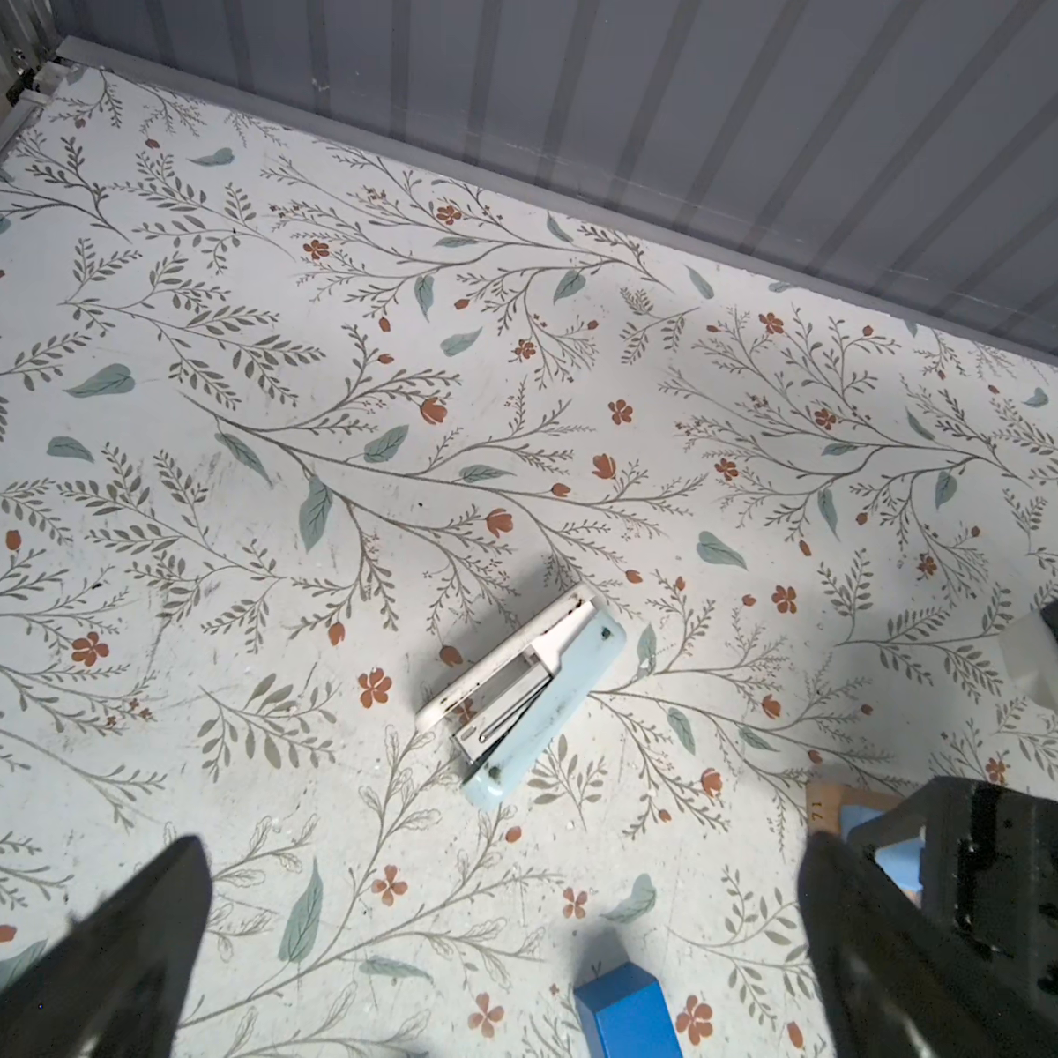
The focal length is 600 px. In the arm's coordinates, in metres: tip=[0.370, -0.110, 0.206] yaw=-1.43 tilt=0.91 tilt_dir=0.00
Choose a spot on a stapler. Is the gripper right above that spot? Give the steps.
Stapler: pixel (517, 696)
Where the gripper would land: (420, 843)
Offset right in the image ≈ 0.039 m
Offset up in the image ≈ 0.056 m
Image right, in the arm's axes = (cos(yaw), sin(yaw)) = (cos(-1.43), sin(-1.43)) = (0.140, -0.990)
Image up, in the arm's axes = (-sin(yaw), cos(yaw)) = (0.990, 0.140)
Move = offset right × image right + offset up × image up = 0.039 × (0.140, -0.990) + 0.056 × (0.990, 0.140) = (0.061, -0.031) m
Goal = tip + move = (0.370, -0.110) + (0.061, -0.031) = (0.431, -0.141) m
Length of the move = √(0.061² + (-0.031)²) = 0.068 m
Lined up (within 0.02 m)? 0.068 ≥ 0.02, so no
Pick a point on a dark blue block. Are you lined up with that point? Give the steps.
Dark blue block: pixel (622, 1008)
Where the gripper would land: (420, 843)
Offset right in the image ≈ 0.080 m
Offset up in the image ≈ -0.055 m
Image right, in the arm's axes = (cos(yaw), sin(yaw)) = (cos(-1.43), sin(-1.43)) = (0.140, -0.990)
Image up, in the arm's axes = (-sin(yaw), cos(yaw)) = (0.990, 0.140)
Move = offset right × image right + offset up × image up = 0.080 × (0.140, -0.990) + (-0.055) × (0.990, 0.140) = (-0.043, -0.087) m
Goal = tip + move = (0.370, -0.110) + (-0.043, -0.087) = (0.327, -0.197) m
Length of the move = √((-0.043)² + (-0.087)²) = 0.097 m
Lined up (within 0.02 m)? 0.097 ≥ 0.02, so no
